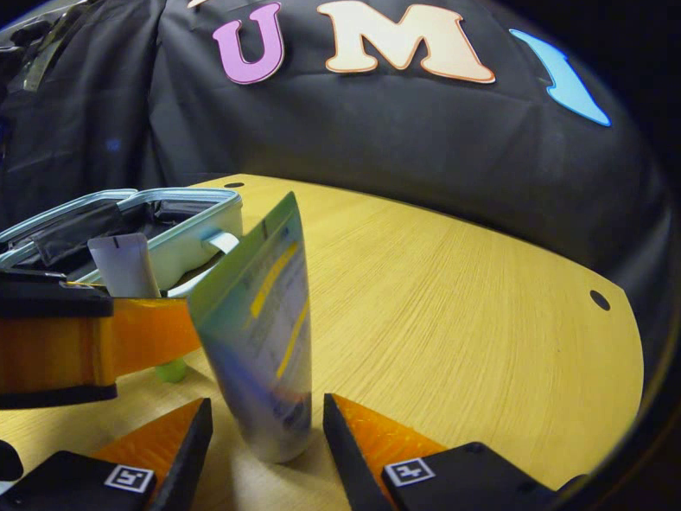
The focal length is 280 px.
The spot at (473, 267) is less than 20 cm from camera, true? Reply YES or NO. NO.
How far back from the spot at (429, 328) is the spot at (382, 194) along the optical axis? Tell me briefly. I'd say 38.6 cm.
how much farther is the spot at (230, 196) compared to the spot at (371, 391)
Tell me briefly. 16.1 cm.
